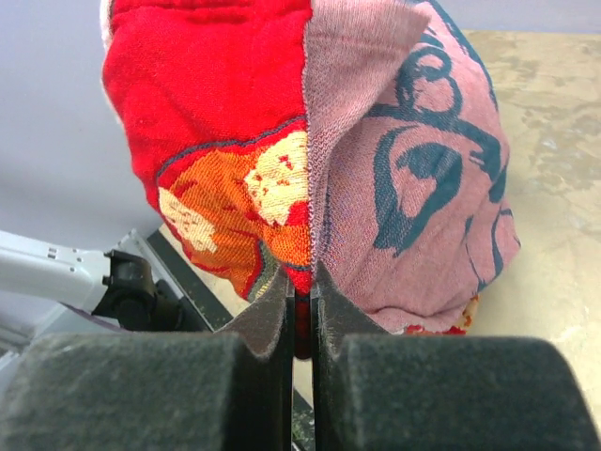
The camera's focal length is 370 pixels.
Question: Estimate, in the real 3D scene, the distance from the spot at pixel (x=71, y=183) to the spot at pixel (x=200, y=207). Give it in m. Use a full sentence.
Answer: From the spot at pixel (x=71, y=183) to the spot at pixel (x=200, y=207) it is 0.656 m.

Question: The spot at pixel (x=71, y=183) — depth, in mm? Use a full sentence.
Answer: In camera coordinates, the spot at pixel (x=71, y=183) has a depth of 666 mm.

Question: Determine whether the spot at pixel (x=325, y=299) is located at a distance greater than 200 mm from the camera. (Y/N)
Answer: N

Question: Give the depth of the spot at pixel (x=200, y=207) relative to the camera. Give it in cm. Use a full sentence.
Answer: The spot at pixel (x=200, y=207) appears at a camera distance of 14.3 cm.

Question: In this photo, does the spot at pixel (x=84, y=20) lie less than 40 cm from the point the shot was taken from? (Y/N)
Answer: N

